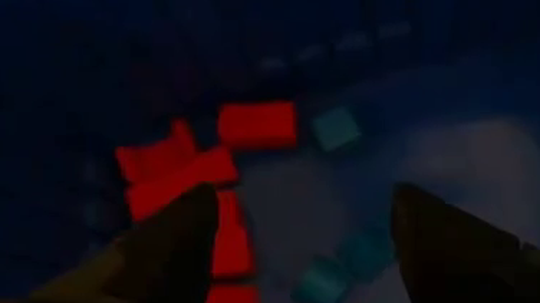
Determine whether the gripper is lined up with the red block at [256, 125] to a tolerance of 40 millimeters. No
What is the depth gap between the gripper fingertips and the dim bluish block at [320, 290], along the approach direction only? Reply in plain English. Along the tool axis, the dim bluish block at [320, 290] sits beyond the tool tip by 167 millimeters.
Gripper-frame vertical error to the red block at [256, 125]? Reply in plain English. The TCP, moving up or down in the gripper's own frame to center on the red block at [256, 125], needs to go 66 millimeters down.
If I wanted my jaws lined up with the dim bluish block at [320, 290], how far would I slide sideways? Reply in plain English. Measured left/right from the fingertips, the dim bluish block at [320, 290] sits 28 millimeters to the right.
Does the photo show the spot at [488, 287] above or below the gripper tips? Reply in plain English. The spot at [488, 287] appears below the gripper tips in the photo.
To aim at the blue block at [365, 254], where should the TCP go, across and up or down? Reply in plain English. To line the gripper up with the blue block at [365, 254], it should move 62 millimeters to the right and 149 millimeters down.
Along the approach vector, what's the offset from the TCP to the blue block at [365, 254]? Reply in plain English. Projected onto the approach axis, the distance from the fingertips to the blue block at [365, 254] comes to 186 millimeters.
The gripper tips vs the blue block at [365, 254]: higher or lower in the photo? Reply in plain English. The gripper tips are higher in the photo.
